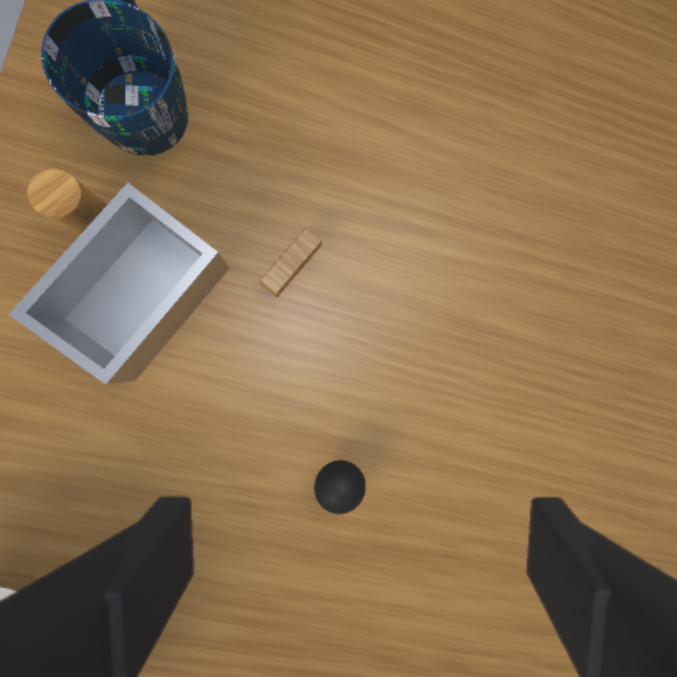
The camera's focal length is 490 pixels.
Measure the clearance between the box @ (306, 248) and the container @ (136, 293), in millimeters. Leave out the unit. 28
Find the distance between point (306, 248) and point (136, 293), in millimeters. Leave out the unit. 132
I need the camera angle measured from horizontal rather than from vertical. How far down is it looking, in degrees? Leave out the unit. 85
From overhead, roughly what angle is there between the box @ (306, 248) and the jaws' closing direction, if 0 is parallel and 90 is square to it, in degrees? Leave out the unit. 52
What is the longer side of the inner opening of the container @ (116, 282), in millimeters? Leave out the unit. 98
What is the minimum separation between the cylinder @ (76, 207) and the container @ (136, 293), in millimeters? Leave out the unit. 8
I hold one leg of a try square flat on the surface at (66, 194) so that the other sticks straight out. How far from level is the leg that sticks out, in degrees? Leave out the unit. 90
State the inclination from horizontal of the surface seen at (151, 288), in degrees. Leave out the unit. 0
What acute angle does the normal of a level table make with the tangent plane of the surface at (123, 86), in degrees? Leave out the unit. 89
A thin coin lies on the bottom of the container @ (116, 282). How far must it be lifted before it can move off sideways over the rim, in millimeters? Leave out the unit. 53
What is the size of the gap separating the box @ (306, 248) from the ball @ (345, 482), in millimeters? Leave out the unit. 136
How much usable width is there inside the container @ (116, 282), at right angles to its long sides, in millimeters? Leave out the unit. 59
